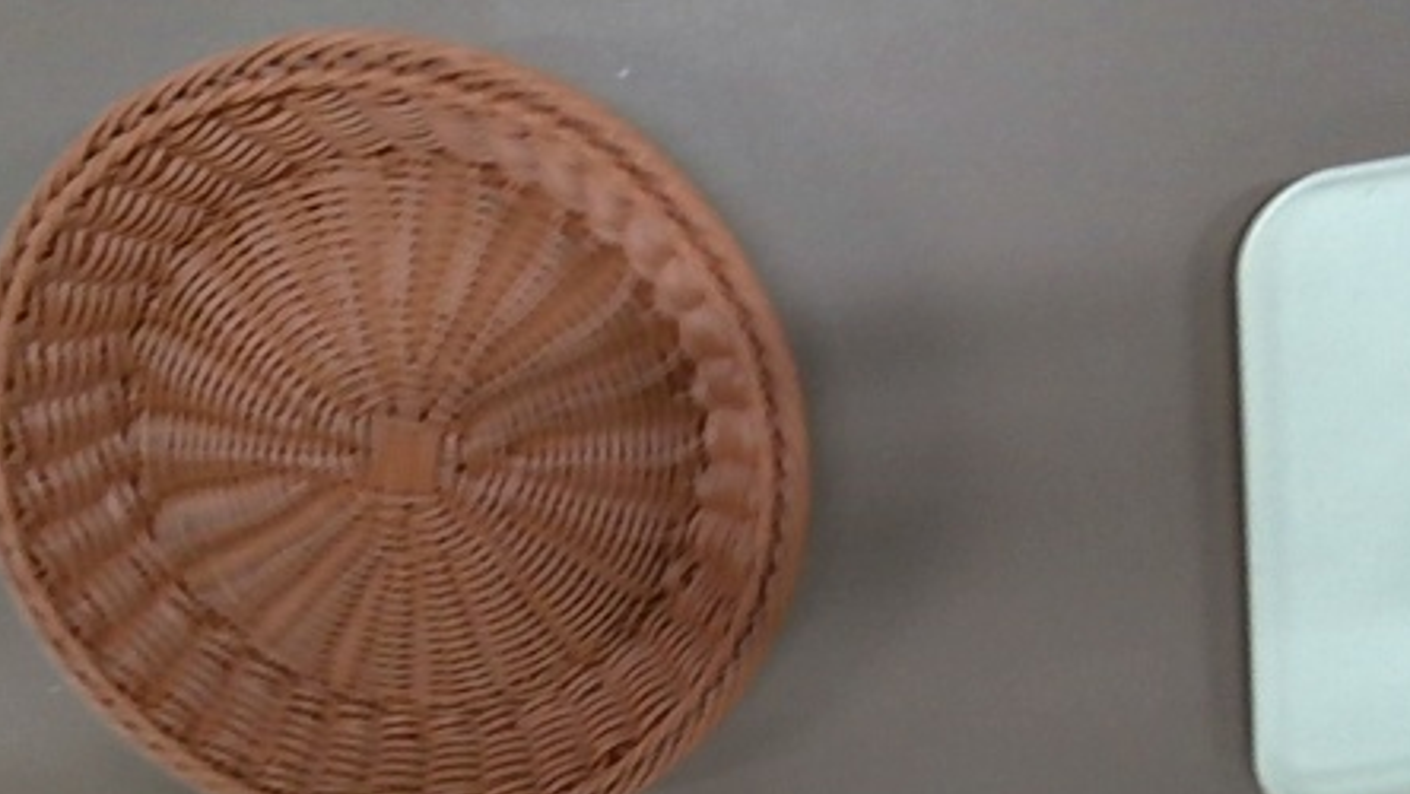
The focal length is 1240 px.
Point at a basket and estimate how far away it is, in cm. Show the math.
Position in the image: (392, 414)
Edge pixels: (83, 135), (691, 744)
Size in the image = √((691 - 83)² + (744 - 135)²) = 861 px
Actual size ≈ 28.9 cm
Distance from the camera = focal length · actual size / size in the image = 1240 · 28.9 / 861 = 41.6 cm
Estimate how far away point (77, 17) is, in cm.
43.3
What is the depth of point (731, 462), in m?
0.445
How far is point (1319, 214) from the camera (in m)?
0.446
